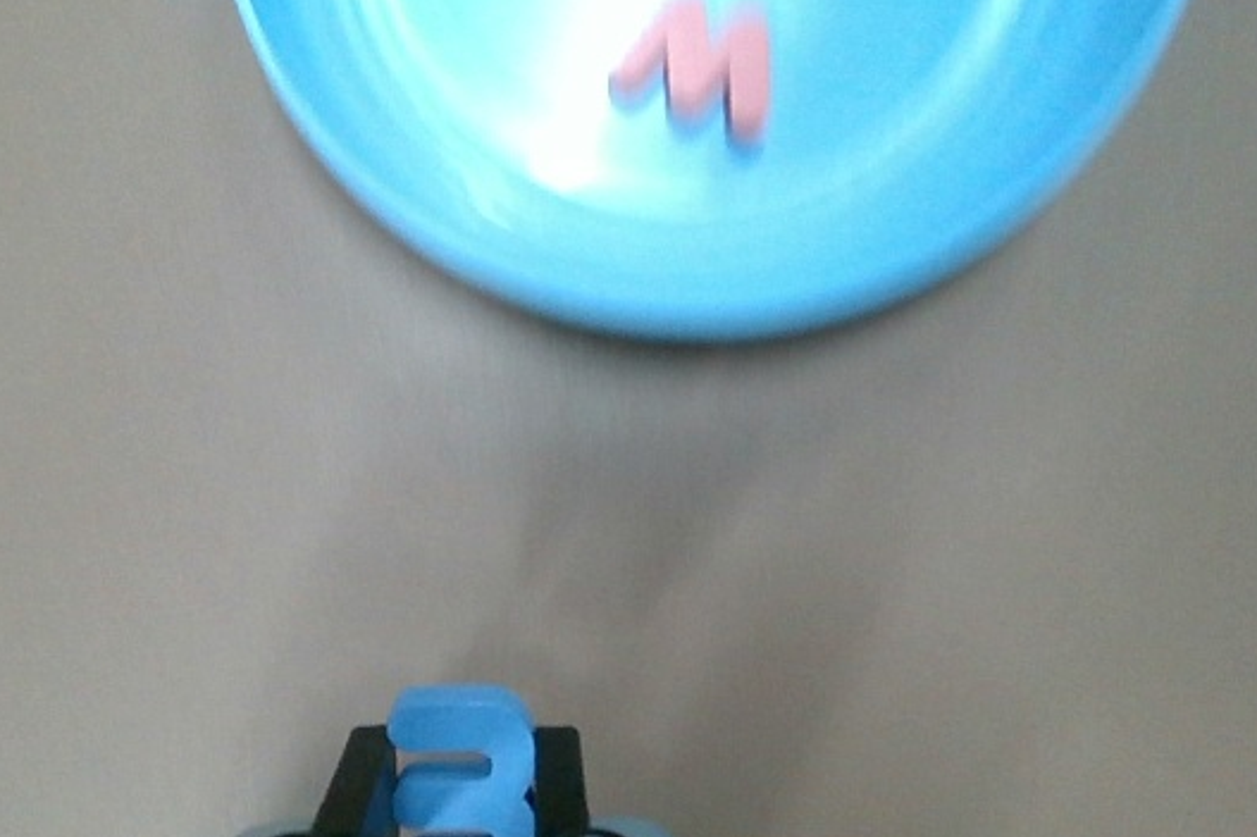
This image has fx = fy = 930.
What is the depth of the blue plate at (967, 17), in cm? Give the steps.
True size ≈ 16.6 cm
Edges: (282, 100), (1129, 100)
Size in pixels = 1129 - 282 = 847 px
Distance = focal length × true size / size in pixels = 930 × 16.6 / 847 = 18.2 cm
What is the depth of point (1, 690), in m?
0.222
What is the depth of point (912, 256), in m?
0.184
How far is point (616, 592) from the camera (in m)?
0.213
